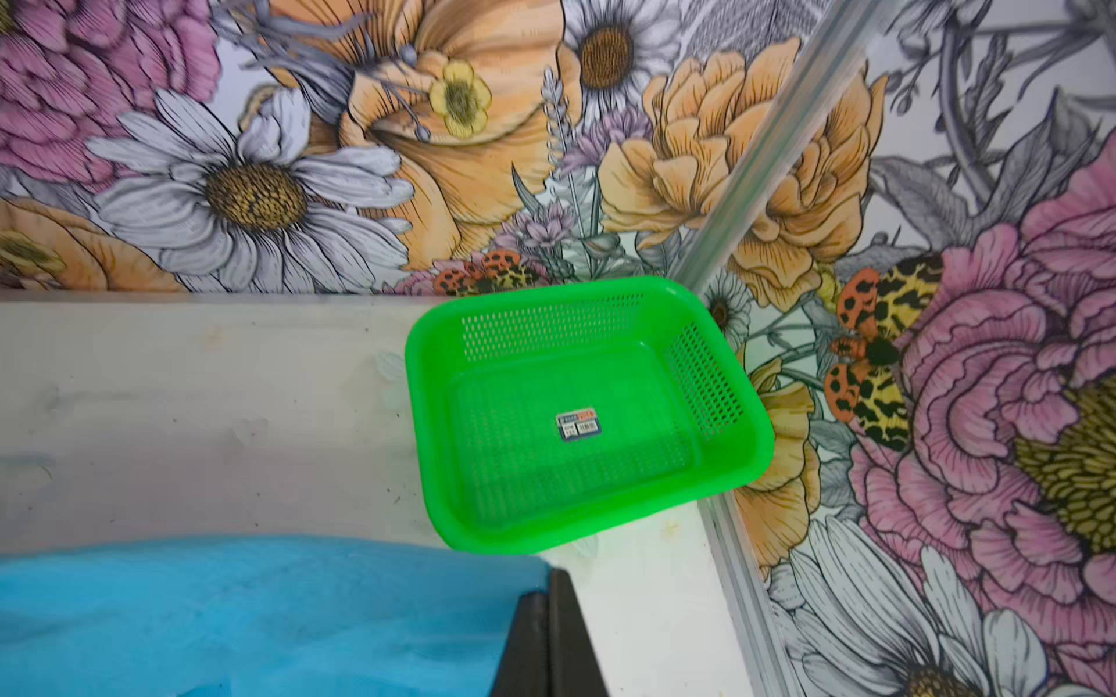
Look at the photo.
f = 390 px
- How broad is the green basket?
- 266 millimetres.
- I'd like the distance from the camera to the small sticker.
- 496 millimetres.
- Judging from the image, how far is the small sticker at [579, 424] from the green basket at [614, 356]?
- 117 millimetres.
- how long is the green basket actually, not in the image
- 374 millimetres.
